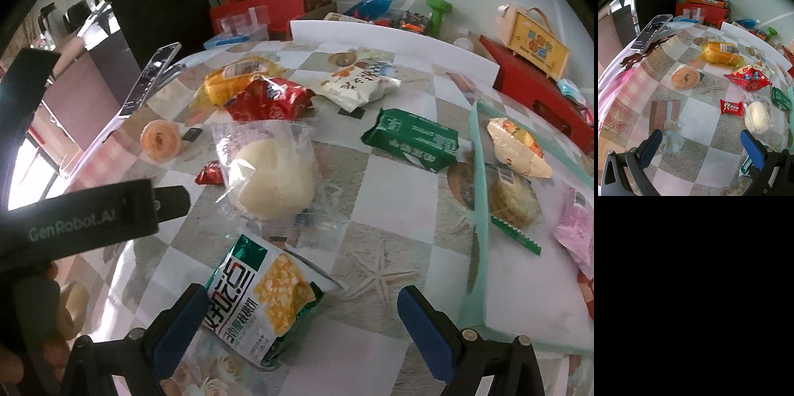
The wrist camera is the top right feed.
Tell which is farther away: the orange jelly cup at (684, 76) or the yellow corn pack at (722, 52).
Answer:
The yellow corn pack
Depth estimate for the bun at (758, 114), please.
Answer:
11.2cm
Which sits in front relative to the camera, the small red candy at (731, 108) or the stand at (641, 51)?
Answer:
The small red candy
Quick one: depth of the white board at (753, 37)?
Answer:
27.3cm
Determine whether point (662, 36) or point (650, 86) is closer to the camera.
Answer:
Point (650, 86)
